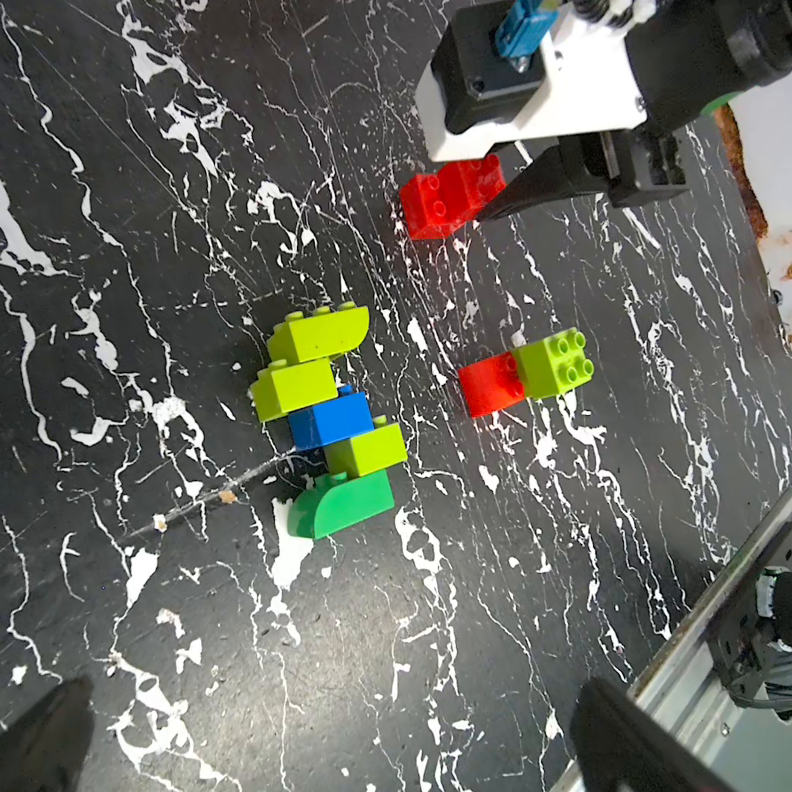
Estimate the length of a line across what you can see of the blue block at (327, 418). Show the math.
Actual span ≈ 4.0 cm
Endpoints: (292, 430), (368, 405)
Span in the image = sqrt((368 - 292)^2 + (430 - 405)^2) = 80 px
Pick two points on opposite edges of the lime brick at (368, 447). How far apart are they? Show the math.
Actual span ≈ 4.1 cm
Endpoints: (327, 463), (402, 435)
Span in the image = sqrt((402 - 327)^2 + (463 - 435)^2) = 80 px
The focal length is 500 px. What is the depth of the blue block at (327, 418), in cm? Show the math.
Depth = focal length * actual span / span in the image = 500 * 4.0 / 80 = 25.0 cm
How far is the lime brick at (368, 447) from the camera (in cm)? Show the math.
Depth = focal length * actual span / span in the image = 500 * 4.1 / 80 = 25.6 cm
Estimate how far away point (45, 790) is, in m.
0.079
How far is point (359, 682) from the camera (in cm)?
26.4
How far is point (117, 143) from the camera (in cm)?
24.0
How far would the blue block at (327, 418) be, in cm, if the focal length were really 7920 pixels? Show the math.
Depth = focal length * actual span / span in the image = 7920 * 4.0 / 80 = 396.0 cm
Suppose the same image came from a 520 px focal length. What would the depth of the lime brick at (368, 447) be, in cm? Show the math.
Depth = focal length * actual span / span in the image = 520 * 4.1 / 80 = 26.6 cm
